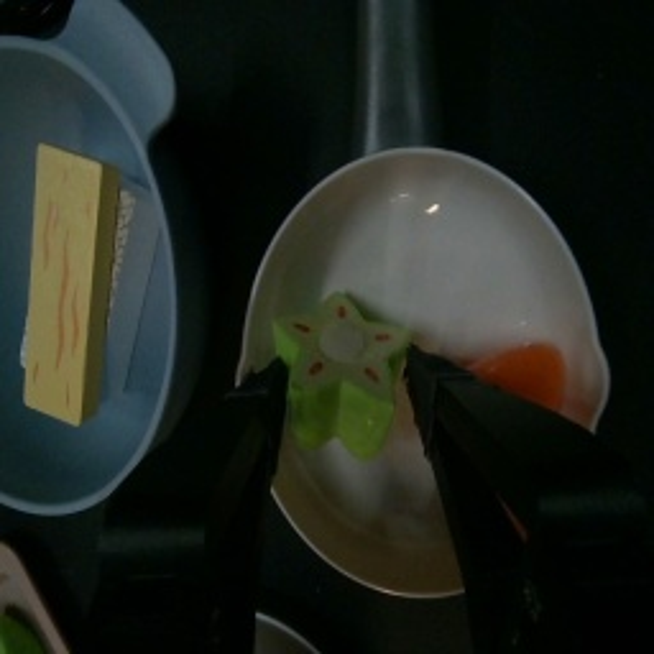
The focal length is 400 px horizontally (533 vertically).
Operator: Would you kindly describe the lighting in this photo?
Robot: Dim and rather dark
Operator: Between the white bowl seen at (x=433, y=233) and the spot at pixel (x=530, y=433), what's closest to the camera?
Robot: The spot at pixel (x=530, y=433)
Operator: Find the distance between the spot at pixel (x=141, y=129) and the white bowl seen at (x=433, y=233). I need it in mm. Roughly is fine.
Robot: 103 mm
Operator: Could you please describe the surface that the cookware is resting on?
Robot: A dark, black surface
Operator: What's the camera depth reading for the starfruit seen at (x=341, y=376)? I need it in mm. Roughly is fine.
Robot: 132 mm
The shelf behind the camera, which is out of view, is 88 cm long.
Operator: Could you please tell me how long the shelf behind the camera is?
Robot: 88 cm
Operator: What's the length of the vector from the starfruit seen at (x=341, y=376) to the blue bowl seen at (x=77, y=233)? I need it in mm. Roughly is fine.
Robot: 101 mm
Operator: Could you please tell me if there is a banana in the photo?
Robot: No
